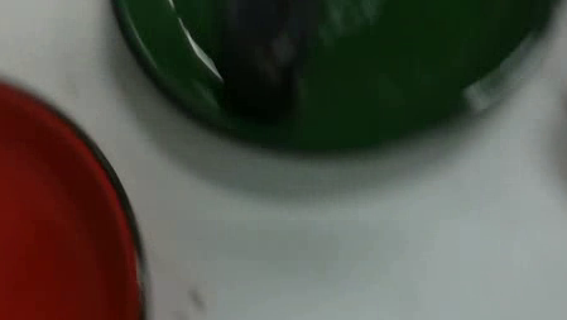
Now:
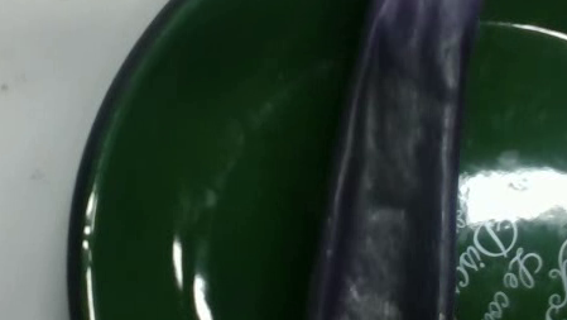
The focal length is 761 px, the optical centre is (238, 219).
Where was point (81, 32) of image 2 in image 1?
out of view
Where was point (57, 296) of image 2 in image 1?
out of view
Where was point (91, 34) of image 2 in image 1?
out of view
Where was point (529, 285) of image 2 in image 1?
out of view
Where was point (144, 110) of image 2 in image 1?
out of view
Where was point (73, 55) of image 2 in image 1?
out of view
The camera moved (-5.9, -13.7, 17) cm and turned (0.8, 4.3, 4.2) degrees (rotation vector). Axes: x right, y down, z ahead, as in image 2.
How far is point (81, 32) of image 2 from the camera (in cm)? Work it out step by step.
Match in image 1: out of view, so can't triangulate
Estimated depth ≈ 25.5 cm
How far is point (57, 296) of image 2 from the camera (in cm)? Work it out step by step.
Match in image 1: out of view, so can't triangulate
Estimated depth ≈ 23.4 cm
